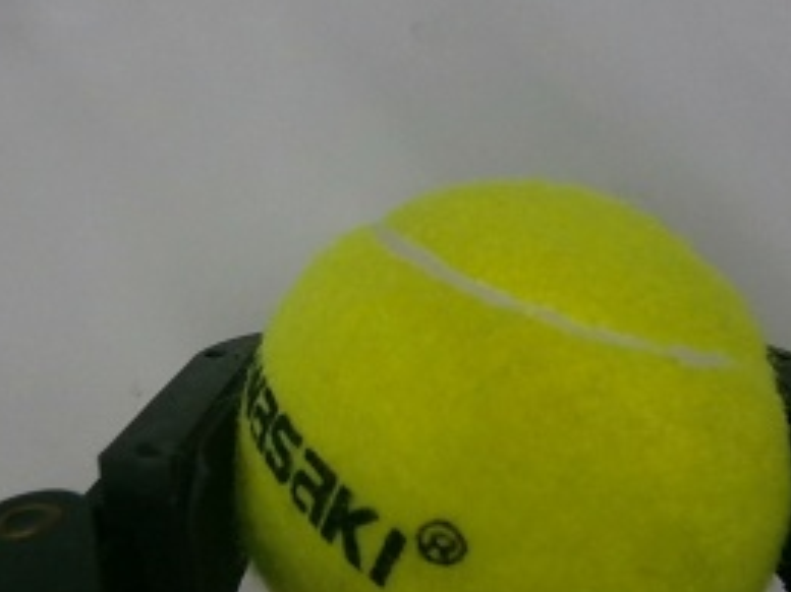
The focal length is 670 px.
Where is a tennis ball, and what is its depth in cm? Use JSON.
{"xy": [514, 459], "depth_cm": 5.9}
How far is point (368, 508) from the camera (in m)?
0.062
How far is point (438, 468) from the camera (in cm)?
6.0
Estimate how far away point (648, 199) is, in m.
0.137
